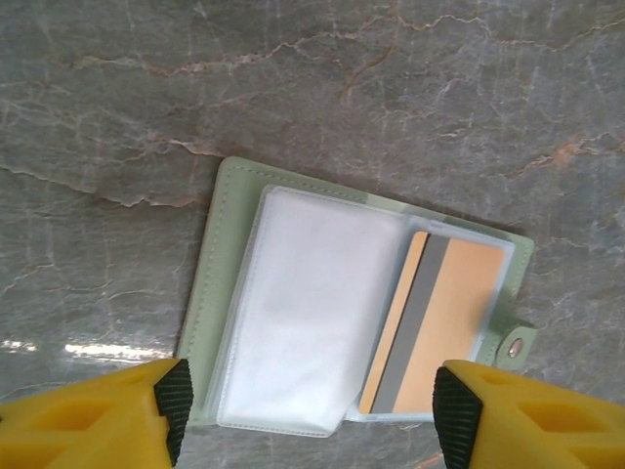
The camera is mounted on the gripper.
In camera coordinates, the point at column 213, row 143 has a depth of 13.2 centimetres.
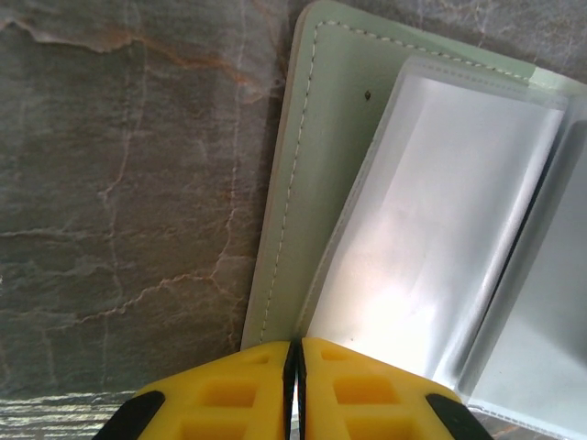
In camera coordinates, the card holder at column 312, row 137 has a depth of 7.4 centimetres.
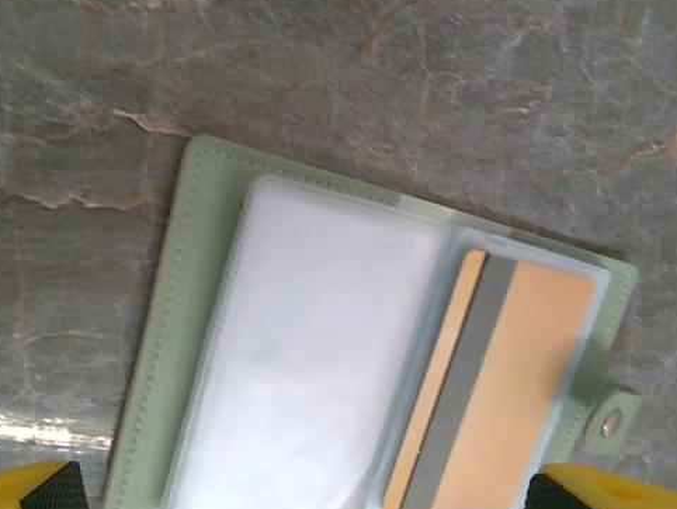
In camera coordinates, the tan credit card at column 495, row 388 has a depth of 17.7 centimetres.
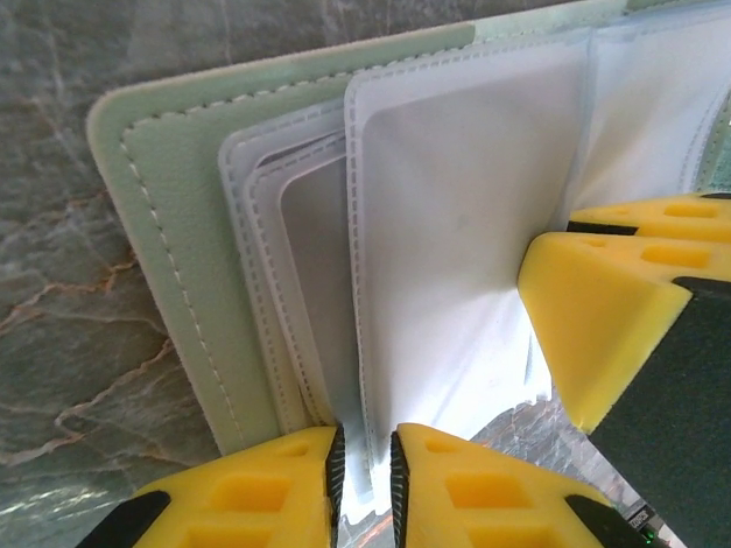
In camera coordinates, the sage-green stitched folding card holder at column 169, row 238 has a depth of 6.1 centimetres.
